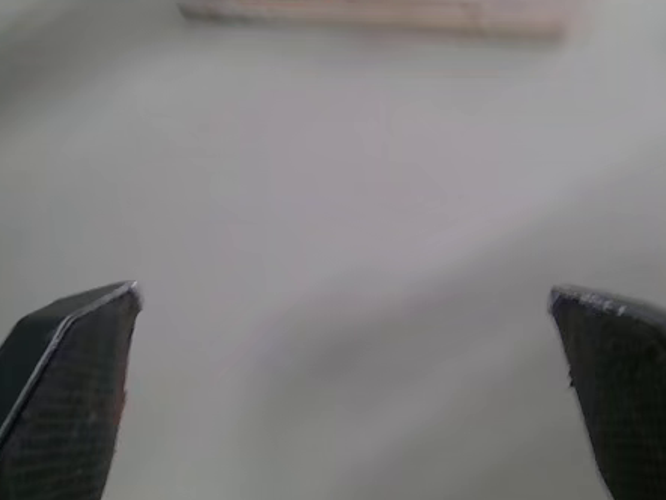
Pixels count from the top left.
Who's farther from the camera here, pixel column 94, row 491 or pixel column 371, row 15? Pixel column 371, row 15
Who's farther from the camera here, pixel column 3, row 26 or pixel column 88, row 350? Pixel column 3, row 26
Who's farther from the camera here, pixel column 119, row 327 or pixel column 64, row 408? Pixel column 119, row 327
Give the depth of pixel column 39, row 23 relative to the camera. 312 millimetres
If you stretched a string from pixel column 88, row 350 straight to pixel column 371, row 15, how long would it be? 199 millimetres
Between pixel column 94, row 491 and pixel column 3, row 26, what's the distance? 328 millimetres
